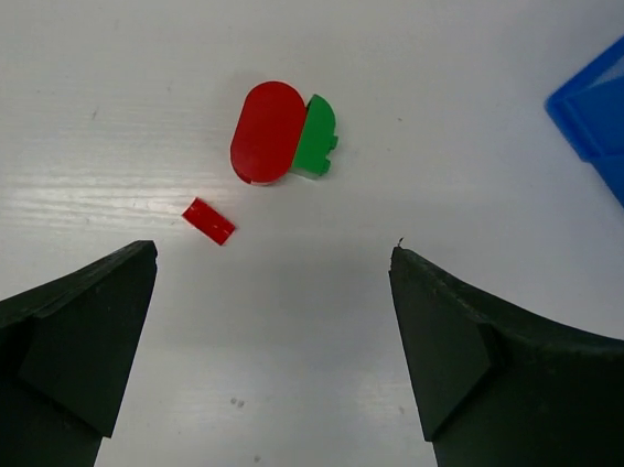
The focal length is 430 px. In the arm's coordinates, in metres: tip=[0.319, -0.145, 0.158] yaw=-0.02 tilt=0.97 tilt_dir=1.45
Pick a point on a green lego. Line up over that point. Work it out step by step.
Green lego: at (318, 139)
Spot straight below the gripper: (247, 247)
Gap right in the image ≈ 0.040 m
Gap up in the image ≈ 0.067 m
Image right, in the arm's axes = (cos(yaw), sin(yaw)) = (cos(-0.02), sin(-0.02)) = (1.000, -0.020)
Image up, in the arm's axes = (-sin(yaw), cos(yaw)) = (0.020, 1.000)
Move = gap right × image right + gap up × image up = 0.040 × (1.000, -0.020) + 0.067 × (0.020, 1.000) = (0.041, 0.066) m
Target = tip + move = (0.319, -0.145) + (0.041, 0.066) = (0.360, -0.079) m
Length of the move = √(0.041² + 0.066²) = 0.078 m
Lined up to begin with (within 0.02 m)? 0.078 ≥ 0.02, so no
